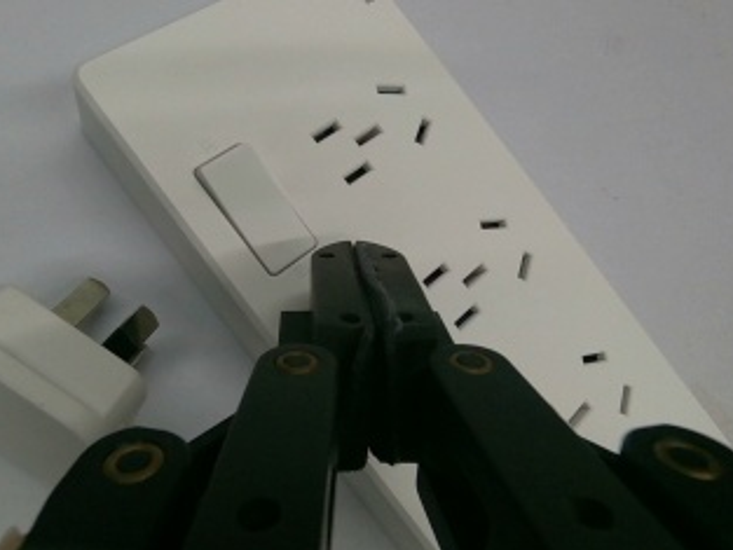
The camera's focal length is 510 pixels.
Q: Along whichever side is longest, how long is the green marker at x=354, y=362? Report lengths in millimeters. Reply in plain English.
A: I can't spot any green marker.
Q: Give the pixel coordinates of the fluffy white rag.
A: No fluffy white rag in view, so I can't say.
